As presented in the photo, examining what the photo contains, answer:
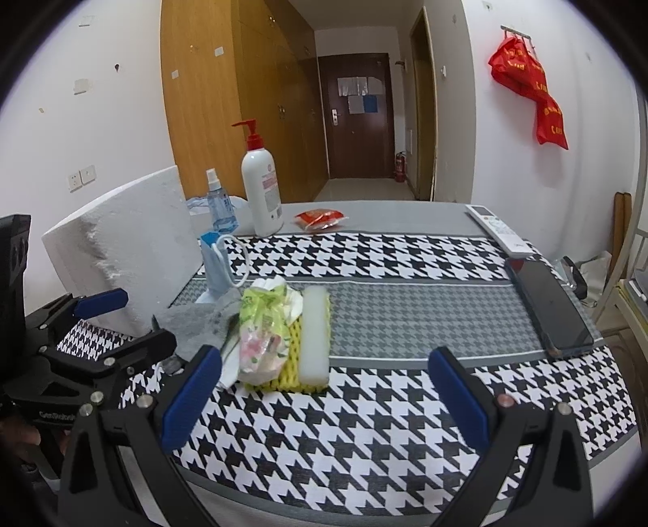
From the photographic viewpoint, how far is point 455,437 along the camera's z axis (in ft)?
0.418

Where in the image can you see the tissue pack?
(263,333)

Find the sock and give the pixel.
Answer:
(195,324)

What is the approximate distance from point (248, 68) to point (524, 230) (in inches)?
77.84

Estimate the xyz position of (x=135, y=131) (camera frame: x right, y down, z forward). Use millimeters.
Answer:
(-1127, -863, 964)

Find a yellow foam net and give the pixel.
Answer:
(294, 365)

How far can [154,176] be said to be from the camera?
0.234 m

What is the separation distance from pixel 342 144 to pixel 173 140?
2727mm

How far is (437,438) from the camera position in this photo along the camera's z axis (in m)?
0.130

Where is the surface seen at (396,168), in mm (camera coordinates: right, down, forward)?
(1065, -1596, 3333)

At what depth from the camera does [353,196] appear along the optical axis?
2916 mm

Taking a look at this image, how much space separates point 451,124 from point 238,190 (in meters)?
1.458

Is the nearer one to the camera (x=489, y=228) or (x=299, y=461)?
(x=299, y=461)

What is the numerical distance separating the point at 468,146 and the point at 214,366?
1.470 metres

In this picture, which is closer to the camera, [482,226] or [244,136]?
[482,226]

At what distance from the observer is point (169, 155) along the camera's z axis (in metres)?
1.300

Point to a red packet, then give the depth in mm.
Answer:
(320, 217), 395 mm

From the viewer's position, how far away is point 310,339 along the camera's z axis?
0.634 ft

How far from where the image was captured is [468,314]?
0.221m

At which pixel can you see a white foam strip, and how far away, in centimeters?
(316,328), 20.3 centimeters

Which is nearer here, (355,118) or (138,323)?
(138,323)

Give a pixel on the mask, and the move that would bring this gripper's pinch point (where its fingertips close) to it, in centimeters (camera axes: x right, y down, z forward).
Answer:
(215, 264), offset (-11.1, -4.8, 10.4)

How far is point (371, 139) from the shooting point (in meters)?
3.289
